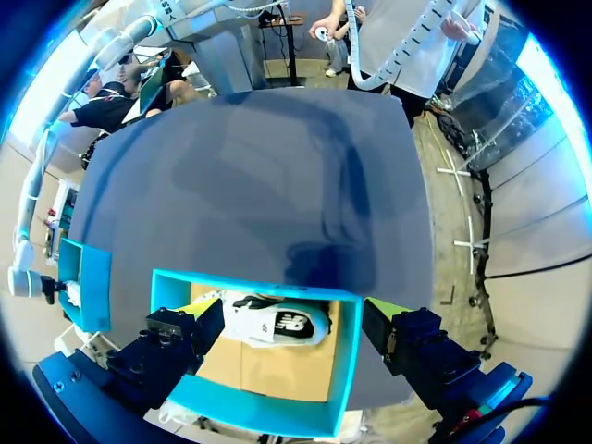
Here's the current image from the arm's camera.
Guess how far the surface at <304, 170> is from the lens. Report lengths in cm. That's 47.8 centimeters.
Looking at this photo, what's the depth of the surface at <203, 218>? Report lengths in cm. Close to 46.7 centimeters.
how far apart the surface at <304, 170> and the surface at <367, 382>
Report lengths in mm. Just about 555 millimeters.
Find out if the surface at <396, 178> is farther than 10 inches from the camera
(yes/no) yes
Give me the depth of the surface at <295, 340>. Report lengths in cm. That's 31.0 centimeters.
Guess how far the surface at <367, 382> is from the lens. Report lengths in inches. Depth: 13.1 inches.
